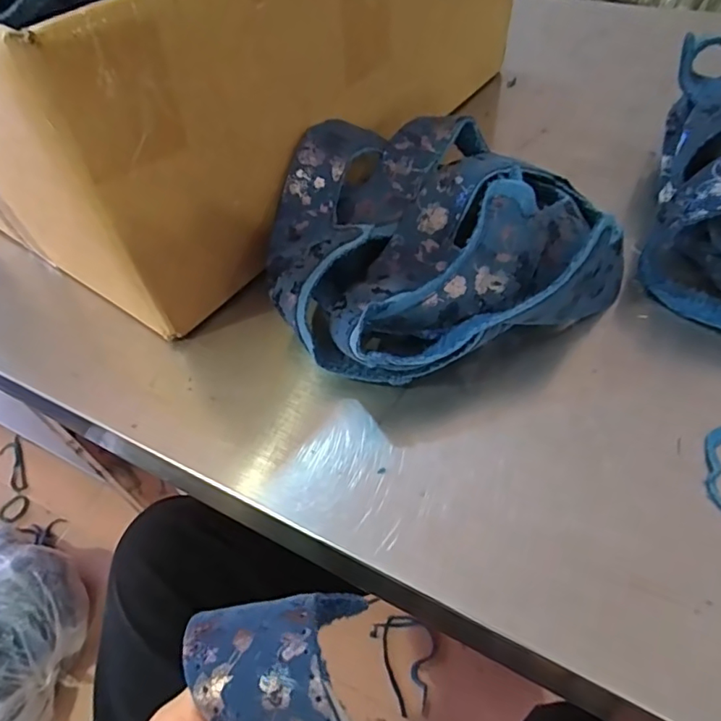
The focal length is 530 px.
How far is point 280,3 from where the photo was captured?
31.5 cm

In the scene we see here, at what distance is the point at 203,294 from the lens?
375 millimetres

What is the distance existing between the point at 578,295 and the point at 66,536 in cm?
124.2

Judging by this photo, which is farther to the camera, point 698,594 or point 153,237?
point 153,237

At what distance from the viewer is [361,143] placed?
40.2 cm

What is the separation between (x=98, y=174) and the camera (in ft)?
0.91

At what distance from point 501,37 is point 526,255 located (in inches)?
15.04

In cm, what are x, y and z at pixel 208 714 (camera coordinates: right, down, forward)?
(-5.4, 12.5, 18.6)

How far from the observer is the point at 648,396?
12.91 inches

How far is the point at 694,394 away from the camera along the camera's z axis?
0.33m

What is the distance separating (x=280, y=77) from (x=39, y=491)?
126.4 centimetres

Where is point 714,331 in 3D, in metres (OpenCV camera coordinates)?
(0.240, -0.020, 0.357)

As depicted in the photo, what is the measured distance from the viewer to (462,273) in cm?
32.8

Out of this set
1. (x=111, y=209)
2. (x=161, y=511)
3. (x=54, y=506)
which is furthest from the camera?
(x=54, y=506)

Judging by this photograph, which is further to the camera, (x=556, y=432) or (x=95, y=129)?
(x=556, y=432)

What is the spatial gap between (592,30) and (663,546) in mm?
681

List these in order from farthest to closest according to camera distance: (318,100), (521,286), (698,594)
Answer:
(318,100) → (521,286) → (698,594)

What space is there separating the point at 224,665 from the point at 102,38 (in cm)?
27.5

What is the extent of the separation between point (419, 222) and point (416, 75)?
0.513 ft

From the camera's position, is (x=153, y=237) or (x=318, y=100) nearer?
(x=153, y=237)

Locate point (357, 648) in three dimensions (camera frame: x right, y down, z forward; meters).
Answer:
(-0.006, 0.549, 1.004)

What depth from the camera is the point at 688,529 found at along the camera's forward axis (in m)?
0.27

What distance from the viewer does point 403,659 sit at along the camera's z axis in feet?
3.22
